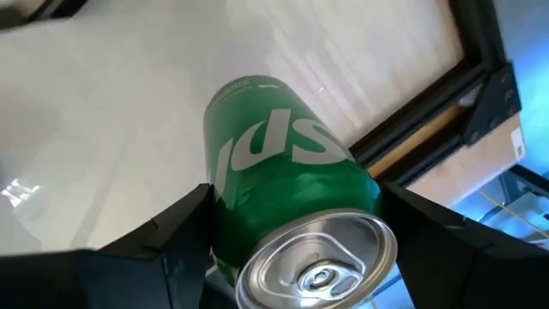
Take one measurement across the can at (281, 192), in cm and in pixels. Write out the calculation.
Physical span: about 5.2 cm
Endpoints: (216, 197), (377, 185)
Apparent span = sqrt((377 - 216)^2 + (197 - 185)^2) = 161 px
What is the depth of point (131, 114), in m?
0.206
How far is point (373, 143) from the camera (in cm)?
25.4
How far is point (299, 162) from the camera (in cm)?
8.2
